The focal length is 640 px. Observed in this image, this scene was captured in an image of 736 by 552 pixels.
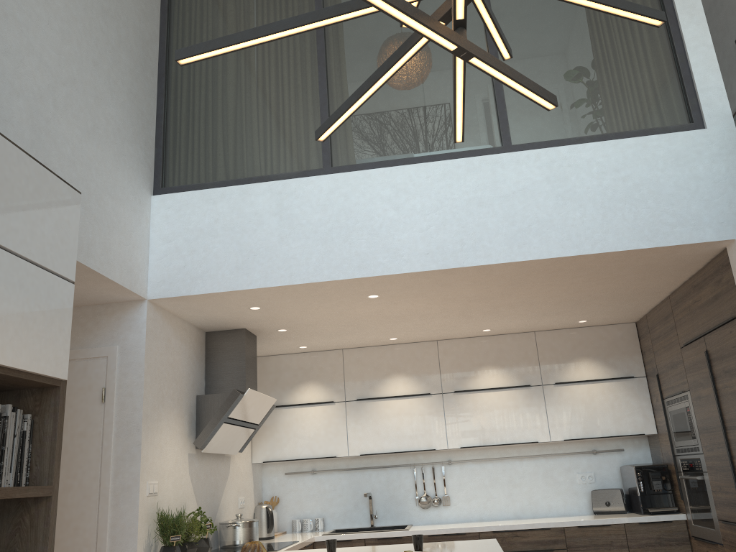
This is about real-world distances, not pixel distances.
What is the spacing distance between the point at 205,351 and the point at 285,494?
5.96ft

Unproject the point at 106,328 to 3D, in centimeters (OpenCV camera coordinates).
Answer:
(-160, 32, 390)

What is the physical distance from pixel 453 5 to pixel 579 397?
4845mm

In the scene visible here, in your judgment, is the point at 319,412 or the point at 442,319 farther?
the point at 319,412

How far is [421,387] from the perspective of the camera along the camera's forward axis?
5610 millimetres

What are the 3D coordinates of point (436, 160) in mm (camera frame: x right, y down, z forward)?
(427, -717, 3964)

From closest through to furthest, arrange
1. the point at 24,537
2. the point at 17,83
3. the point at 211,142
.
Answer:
the point at 24,537, the point at 17,83, the point at 211,142

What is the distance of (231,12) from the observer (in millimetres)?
4544

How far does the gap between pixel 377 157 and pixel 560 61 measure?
1323mm

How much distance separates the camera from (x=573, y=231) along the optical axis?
3.70m

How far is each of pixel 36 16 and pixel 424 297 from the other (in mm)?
2724

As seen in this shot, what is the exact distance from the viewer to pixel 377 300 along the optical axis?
429cm

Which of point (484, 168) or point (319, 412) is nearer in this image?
point (484, 168)

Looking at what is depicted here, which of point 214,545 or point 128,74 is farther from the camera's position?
point 214,545

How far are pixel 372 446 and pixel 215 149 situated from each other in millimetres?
2852

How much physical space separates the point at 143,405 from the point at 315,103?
7.20 ft

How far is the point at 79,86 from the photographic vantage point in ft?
11.1

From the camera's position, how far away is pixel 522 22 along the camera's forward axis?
4203mm

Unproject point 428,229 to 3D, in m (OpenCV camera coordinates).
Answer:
(0.36, -0.28, 3.82)

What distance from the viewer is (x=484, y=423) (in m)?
5.45

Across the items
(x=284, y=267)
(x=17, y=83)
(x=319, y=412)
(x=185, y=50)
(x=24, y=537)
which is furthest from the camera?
(x=319, y=412)

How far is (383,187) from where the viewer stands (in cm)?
394

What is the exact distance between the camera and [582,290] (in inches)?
174
